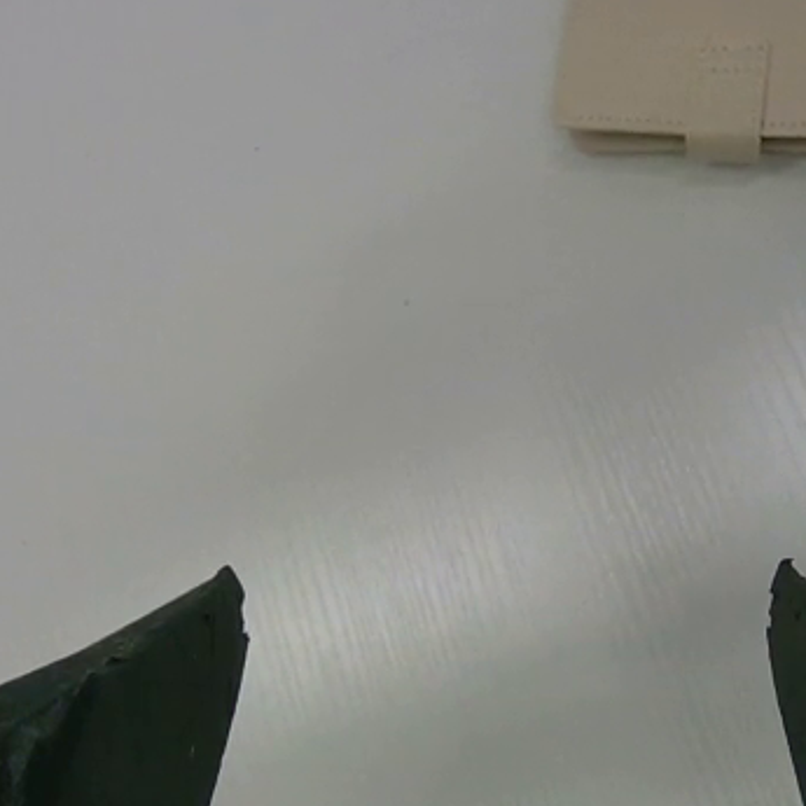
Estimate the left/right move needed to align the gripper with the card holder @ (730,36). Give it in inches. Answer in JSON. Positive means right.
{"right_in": 2.5}
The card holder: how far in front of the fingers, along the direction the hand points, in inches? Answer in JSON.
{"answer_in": 7.5}
